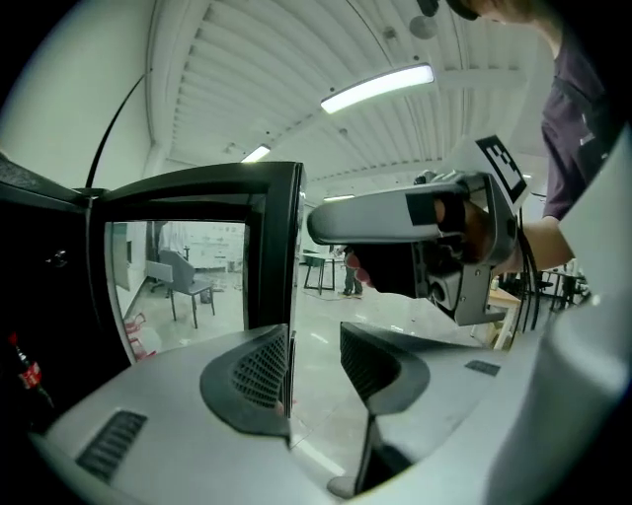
- Tell me: the point at (204, 148) or the point at (385, 180), which is nearer the camera?
a) the point at (204, 148)
b) the point at (385, 180)
- a) the point at (204, 148)
- farther from camera: the point at (348, 162) or the point at (319, 123)?
a) the point at (348, 162)
b) the point at (319, 123)
- a) the point at (348, 162)
- How far back from the lens is the point at (344, 173)?
a) 3.6 metres
b) 2.0 metres
c) 11.2 metres
d) 6.3 metres
- a) 3.6 metres
- I'm wondering how far the point at (385, 180) is from the point at (204, 148).
a) 4.4 metres
b) 2.1 metres
c) 9.5 metres
d) 20.3 metres
- a) 4.4 metres
- From this vantage point, how far off is the point at (405, 145)?
a) 4.7 metres
b) 3.2 metres
c) 2.1 metres
- c) 2.1 metres
